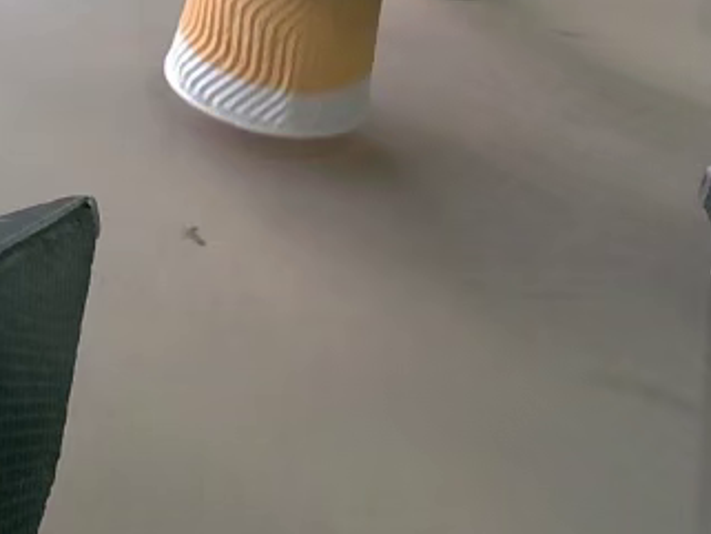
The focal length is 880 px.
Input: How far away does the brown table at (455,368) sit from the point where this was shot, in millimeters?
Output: 253 mm
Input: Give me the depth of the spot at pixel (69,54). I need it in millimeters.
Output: 320 mm
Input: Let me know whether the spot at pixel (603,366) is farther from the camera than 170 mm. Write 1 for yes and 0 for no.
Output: 1
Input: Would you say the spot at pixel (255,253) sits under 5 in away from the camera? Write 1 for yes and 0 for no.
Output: 0
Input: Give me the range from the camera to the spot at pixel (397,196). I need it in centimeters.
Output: 31 cm
